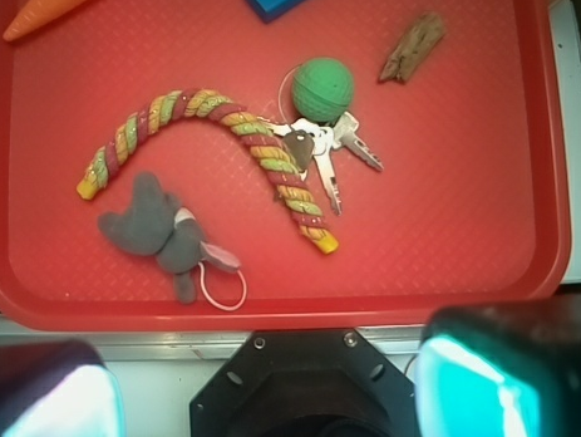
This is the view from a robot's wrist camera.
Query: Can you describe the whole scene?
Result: A red tray holds a colourful twisted stick, a grey soft toy, keys with a green ball, and a brown piece that looks like wood. Part of an orange, carrot-like object and a blue item show at the top edge. Dark gripper parts, two of them with bright cyan-white areas, are at the bottom.
Query: Depth estimate for the red tray at column 469, row 255, please. [inches] Round it. Answer in JSON.
Result: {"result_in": 11}
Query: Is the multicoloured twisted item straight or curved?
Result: Curved
Query: Can you tell how far the surface at column 200, row 111 is from the camera? [inches] Round it. Answer in JSON.
Result: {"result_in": 11}
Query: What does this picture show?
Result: It shows a red tray holding a few small objects, seen from above with parts of a gripper along the bottom edge.
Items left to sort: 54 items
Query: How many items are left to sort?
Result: There are 54 items left to sort.
